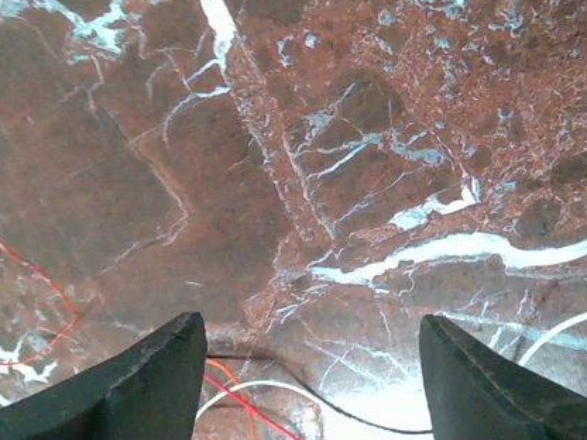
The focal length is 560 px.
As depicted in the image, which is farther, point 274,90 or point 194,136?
point 194,136

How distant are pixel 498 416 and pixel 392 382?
0.549ft

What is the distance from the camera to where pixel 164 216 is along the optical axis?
0.268 m

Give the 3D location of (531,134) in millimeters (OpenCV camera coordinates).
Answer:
(81, -29, 187)

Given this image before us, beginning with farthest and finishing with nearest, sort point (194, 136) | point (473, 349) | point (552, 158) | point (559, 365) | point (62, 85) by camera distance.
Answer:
1. point (62, 85)
2. point (194, 136)
3. point (559, 365)
4. point (552, 158)
5. point (473, 349)

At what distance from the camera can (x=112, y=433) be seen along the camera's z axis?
0.080 meters

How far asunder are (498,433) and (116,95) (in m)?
0.226

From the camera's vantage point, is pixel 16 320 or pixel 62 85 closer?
pixel 62 85

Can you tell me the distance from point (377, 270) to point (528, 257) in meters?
0.059

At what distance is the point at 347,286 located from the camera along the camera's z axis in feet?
0.777

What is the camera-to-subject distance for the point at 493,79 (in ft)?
0.615

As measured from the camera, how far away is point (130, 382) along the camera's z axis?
93 millimetres

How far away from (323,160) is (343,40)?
1.80 inches

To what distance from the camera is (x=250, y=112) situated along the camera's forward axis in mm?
231

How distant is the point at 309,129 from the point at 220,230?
0.219 feet

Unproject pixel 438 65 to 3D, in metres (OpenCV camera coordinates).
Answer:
(0.050, -0.053, 0.194)

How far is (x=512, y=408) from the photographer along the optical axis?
7.9cm

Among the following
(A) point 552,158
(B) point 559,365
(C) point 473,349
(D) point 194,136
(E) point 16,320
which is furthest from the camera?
(E) point 16,320

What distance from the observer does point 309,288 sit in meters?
0.246

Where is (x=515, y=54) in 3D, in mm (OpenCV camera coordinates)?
(73, -54, 182)

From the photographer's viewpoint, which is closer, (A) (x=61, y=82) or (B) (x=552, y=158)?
(B) (x=552, y=158)

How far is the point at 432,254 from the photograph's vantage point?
0.216 m

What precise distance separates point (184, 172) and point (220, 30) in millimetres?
65
